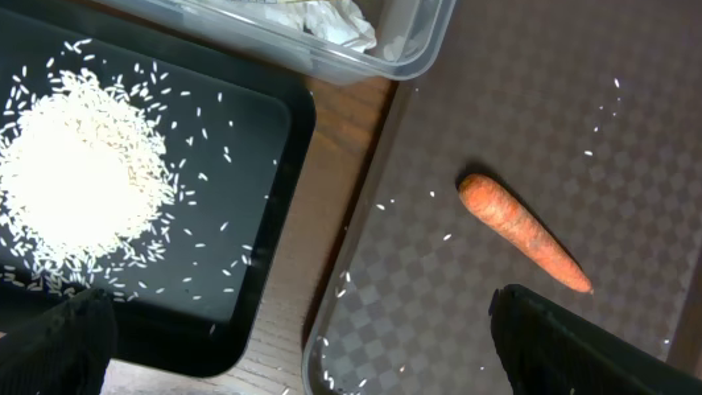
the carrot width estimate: 0.023m.
